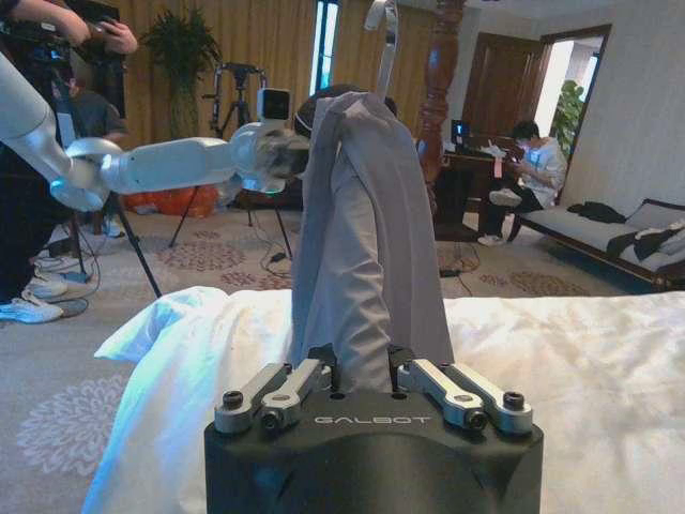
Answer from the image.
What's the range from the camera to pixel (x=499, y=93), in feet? About 15.8 feet
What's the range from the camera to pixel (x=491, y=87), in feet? About 15.7 feet
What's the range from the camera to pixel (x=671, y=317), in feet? About 3.7 feet
